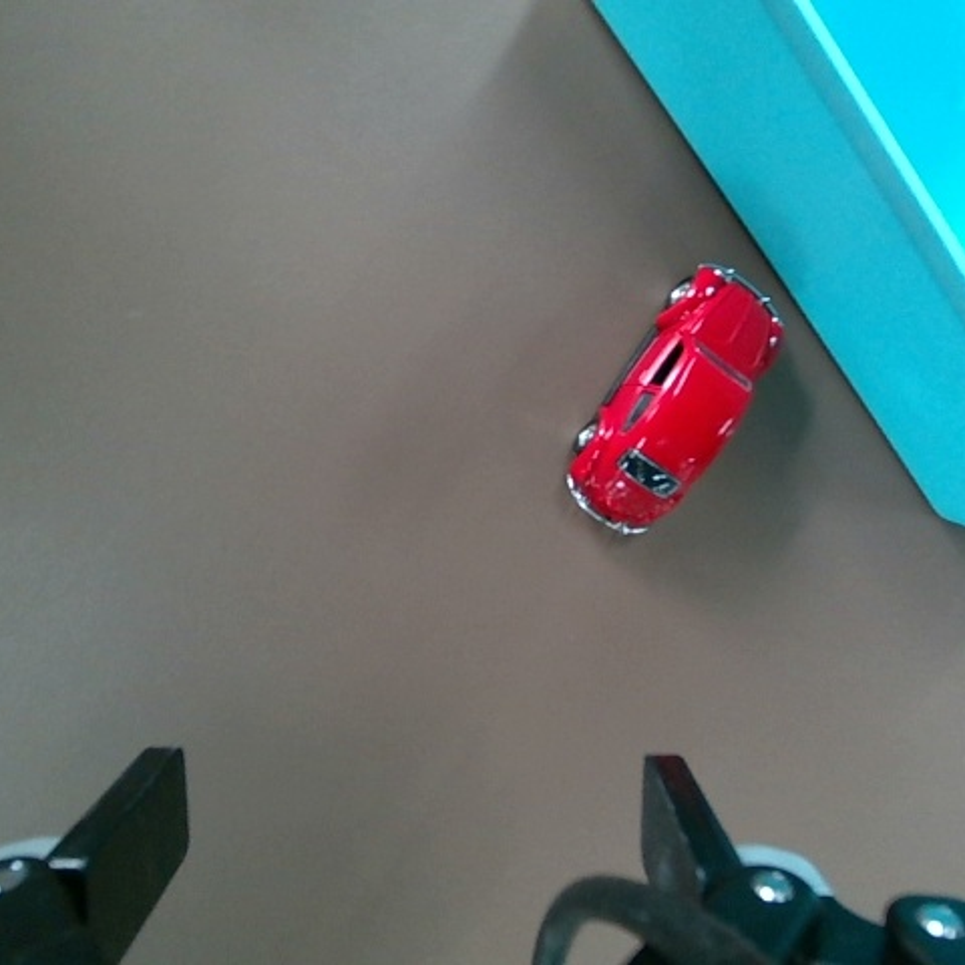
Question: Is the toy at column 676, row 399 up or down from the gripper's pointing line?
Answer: up

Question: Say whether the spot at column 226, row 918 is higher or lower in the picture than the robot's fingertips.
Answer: Lower

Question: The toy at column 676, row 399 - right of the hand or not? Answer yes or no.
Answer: Yes

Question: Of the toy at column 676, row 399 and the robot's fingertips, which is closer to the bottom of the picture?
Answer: The robot's fingertips

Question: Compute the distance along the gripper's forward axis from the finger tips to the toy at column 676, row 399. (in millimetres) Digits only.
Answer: 99

